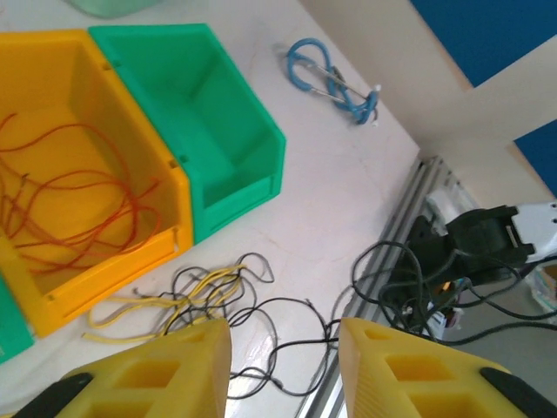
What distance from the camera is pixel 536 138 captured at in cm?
61.5

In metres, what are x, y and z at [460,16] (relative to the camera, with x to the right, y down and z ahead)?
(0.309, -0.326, 0.576)

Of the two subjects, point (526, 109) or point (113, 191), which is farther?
point (526, 109)

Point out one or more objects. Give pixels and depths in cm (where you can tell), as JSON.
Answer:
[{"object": "thin pale yellow cables", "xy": [148, 305]}, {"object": "green plastic bin", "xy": [209, 122], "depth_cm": 37.5}, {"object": "thin orange cables", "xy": [70, 200]}, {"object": "orange plastic bin", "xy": [113, 274], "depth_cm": 23.4}]

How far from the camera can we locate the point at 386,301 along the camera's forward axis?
1.458 ft

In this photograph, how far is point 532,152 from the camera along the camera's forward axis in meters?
0.630

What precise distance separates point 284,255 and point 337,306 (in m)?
0.088

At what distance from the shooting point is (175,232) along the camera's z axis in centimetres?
26.5

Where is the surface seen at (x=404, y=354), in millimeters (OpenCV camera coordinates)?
(26, 30, 71)

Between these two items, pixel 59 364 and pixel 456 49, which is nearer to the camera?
pixel 59 364

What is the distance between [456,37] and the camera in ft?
1.950

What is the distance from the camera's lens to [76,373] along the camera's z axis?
0.065 meters

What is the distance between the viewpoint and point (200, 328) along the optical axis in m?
0.085

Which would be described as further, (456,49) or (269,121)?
(456,49)

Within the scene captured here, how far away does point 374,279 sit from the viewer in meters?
0.450

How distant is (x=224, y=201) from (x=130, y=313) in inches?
4.60

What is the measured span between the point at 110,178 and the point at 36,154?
0.183 feet

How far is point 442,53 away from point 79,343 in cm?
69.1
